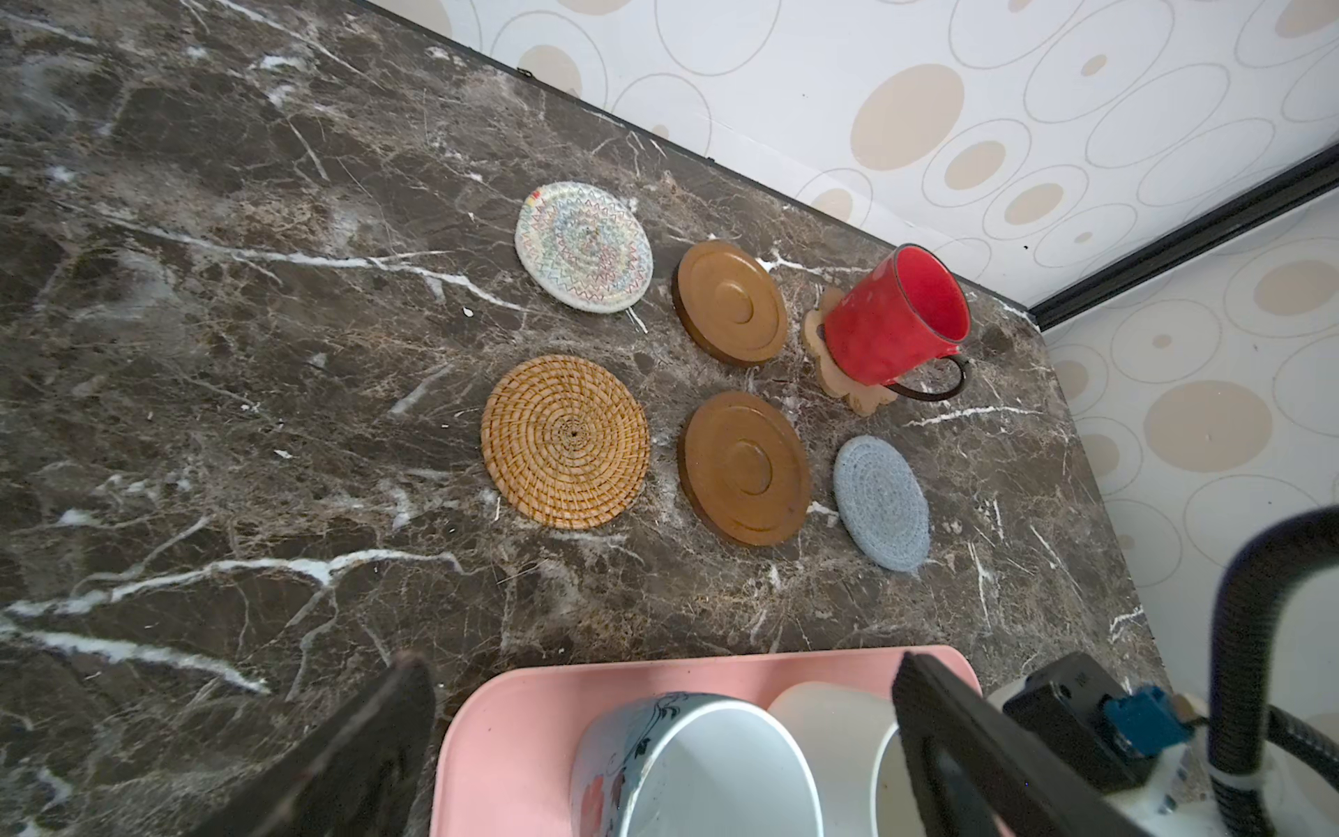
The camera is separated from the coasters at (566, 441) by 29.1 centimeters.
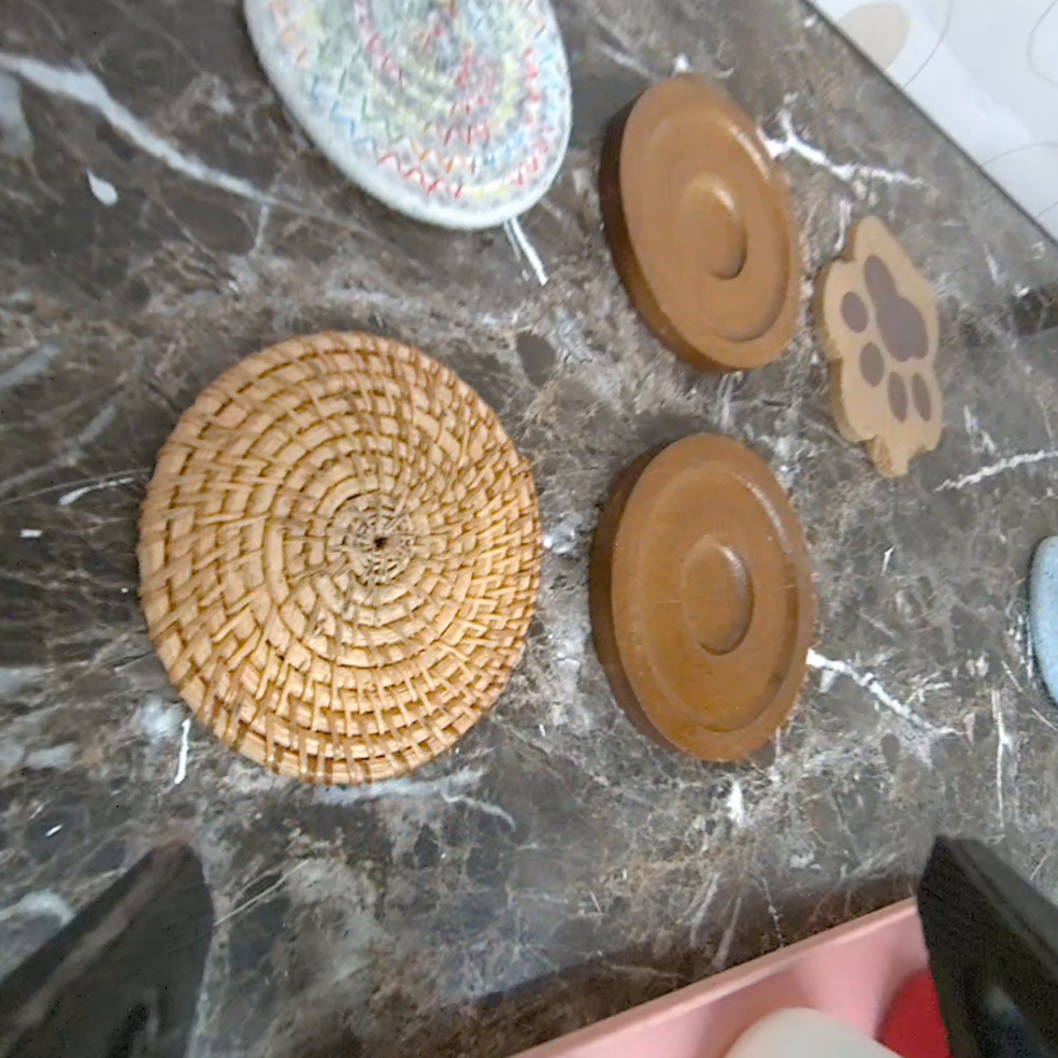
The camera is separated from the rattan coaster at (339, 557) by 18.2 centimeters.
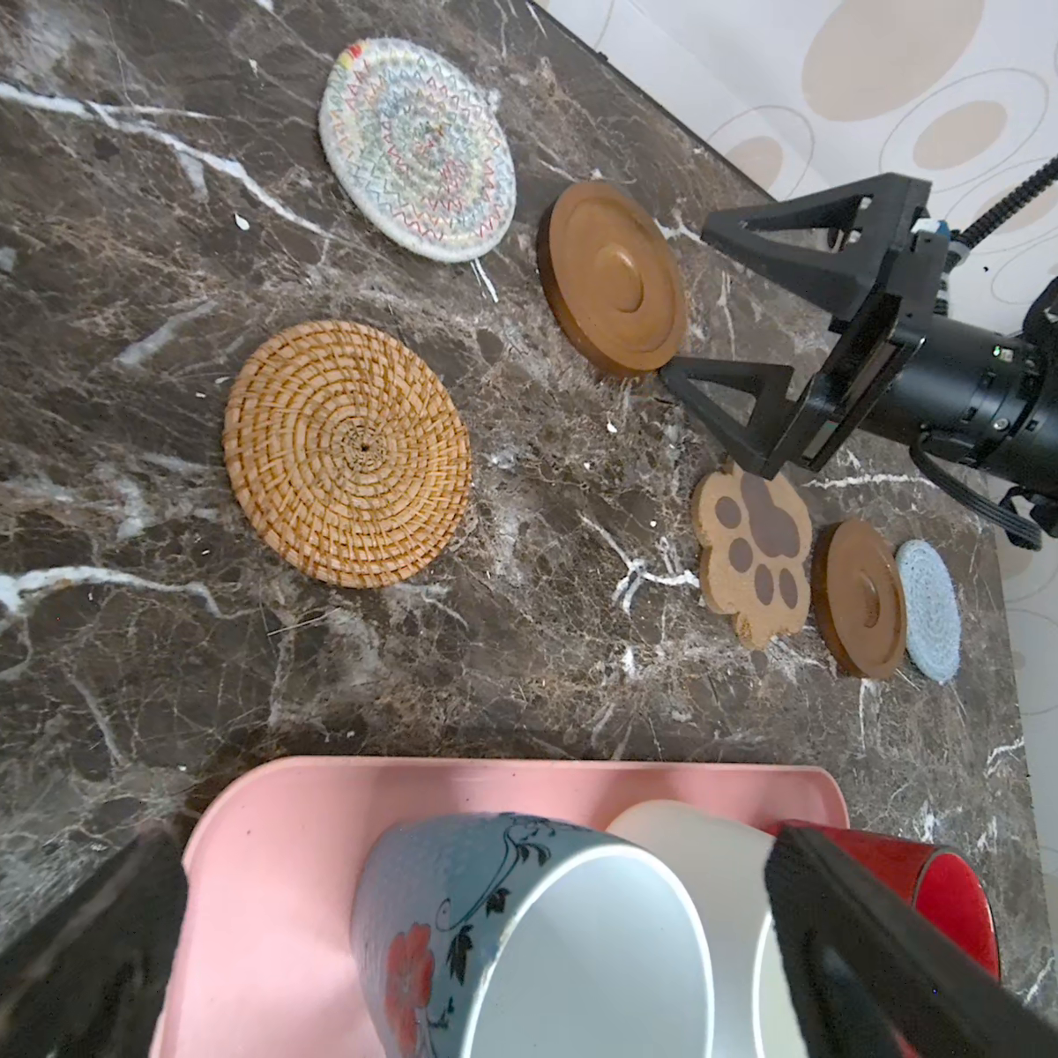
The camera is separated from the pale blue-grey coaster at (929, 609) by 49.3 centimeters.
